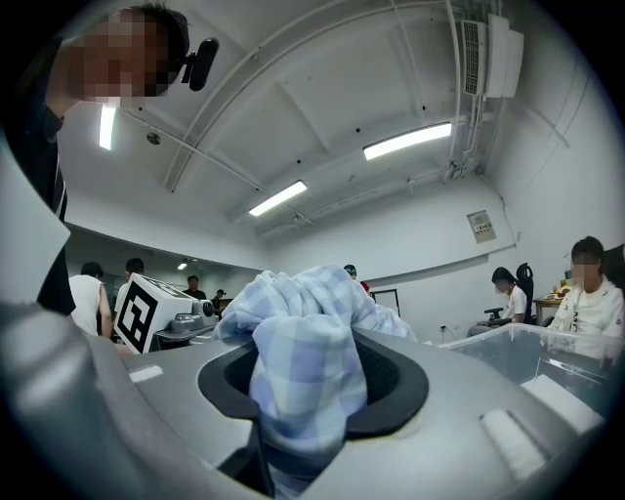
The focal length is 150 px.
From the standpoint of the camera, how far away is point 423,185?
2.37 metres

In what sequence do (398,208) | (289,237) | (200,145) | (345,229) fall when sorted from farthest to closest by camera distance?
(289,237) → (345,229) → (398,208) → (200,145)

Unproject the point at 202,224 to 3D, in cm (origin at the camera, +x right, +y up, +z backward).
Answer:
(-237.3, 61.2, -272.3)

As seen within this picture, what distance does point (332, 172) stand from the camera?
8.005 ft

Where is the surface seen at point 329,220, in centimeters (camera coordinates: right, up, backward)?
(38.6, 73.9, -331.9)

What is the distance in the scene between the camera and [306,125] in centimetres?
169.2

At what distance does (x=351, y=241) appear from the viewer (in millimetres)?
2965

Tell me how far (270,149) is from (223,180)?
1.14 m

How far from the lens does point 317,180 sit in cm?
260.4

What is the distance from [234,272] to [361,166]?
16.047 feet

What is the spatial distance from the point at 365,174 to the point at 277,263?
2.99 m

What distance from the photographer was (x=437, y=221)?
2.15 metres

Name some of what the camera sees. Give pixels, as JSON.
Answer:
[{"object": "checked cloth", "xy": [298, 338]}, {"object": "clear plastic bin", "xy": [532, 344]}]

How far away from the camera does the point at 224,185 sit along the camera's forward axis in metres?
2.51

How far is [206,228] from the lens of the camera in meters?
2.79

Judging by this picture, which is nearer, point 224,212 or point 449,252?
point 449,252

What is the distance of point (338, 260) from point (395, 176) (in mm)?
1969

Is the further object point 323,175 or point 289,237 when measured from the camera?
point 289,237
